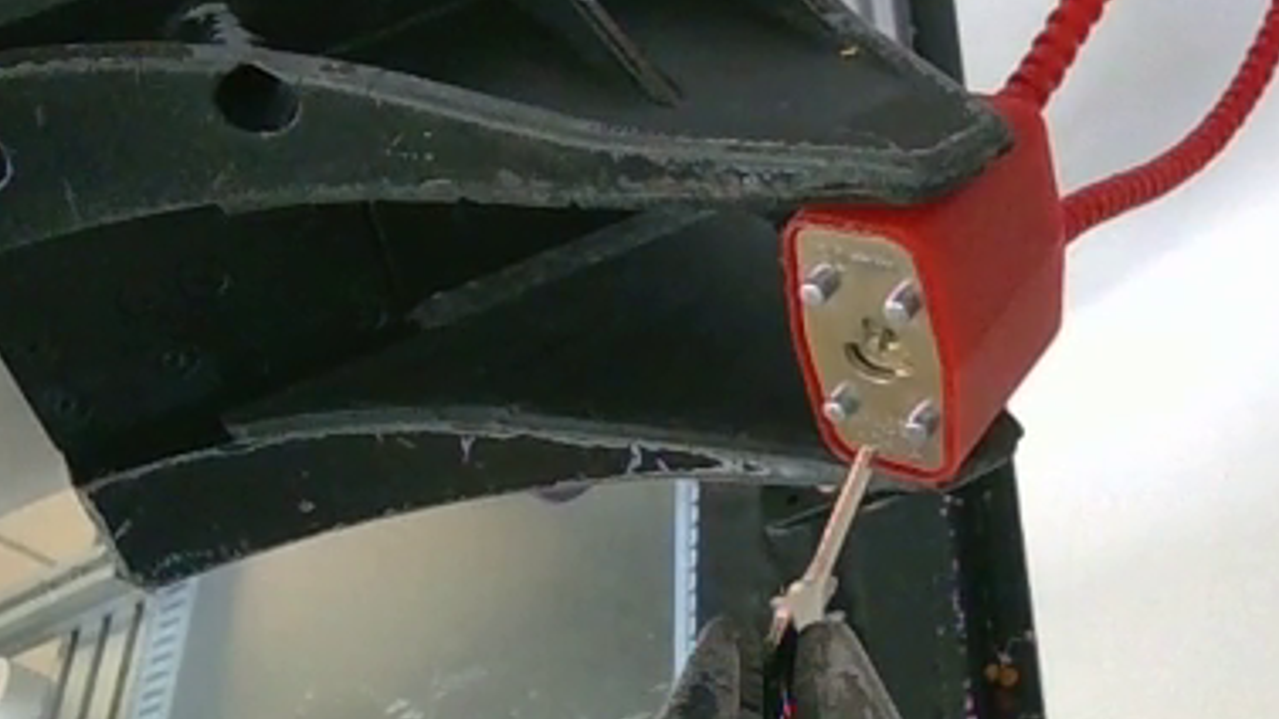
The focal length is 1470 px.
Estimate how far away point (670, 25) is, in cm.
17.4
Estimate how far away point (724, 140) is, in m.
0.152
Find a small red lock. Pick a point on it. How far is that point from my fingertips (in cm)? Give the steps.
Where the fingertips would meet: at (782, 646), depth ≈ 14.9 cm
Small red lock: at (931, 283), depth ≈ 14.9 cm
Forward = object depth − fingertip depth = 14.9 − 14.9 = 0.0 cm
Right of the fingertips ≈ 1.5 cm
Down from the fingertips ≈ -3.7 cm
Distance = √(forward² + right² + down²) = √(0.0² + 1.5² + (-3.7)²) = 4.0 cm
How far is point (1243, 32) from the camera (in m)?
0.611
